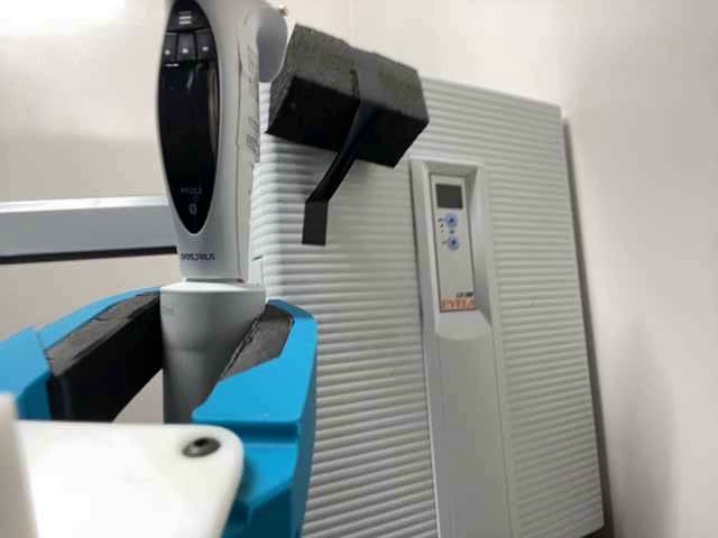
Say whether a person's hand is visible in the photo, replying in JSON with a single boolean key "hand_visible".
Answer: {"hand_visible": false}
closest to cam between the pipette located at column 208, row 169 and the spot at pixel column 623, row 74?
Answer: pipette located at column 208, row 169
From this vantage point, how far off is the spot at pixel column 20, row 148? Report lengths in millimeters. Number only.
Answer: 962
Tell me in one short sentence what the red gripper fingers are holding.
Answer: The gripper fingers are blue, not red, and they hold a white electronic pipette.
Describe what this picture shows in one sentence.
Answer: A gripper with blue fingers and dark pads holds a white electronic pipette upright, in front of a pale ribbed cabinet with a small control panel.
